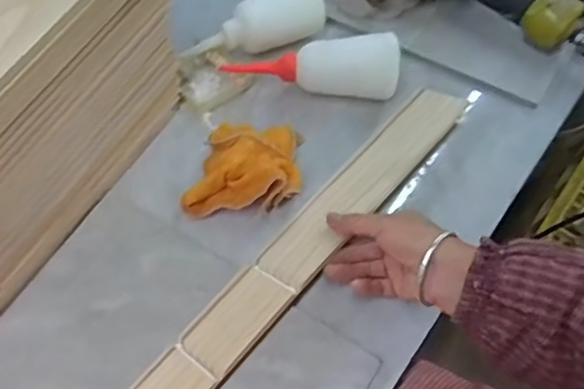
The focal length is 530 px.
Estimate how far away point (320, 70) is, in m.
0.531
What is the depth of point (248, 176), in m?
0.503
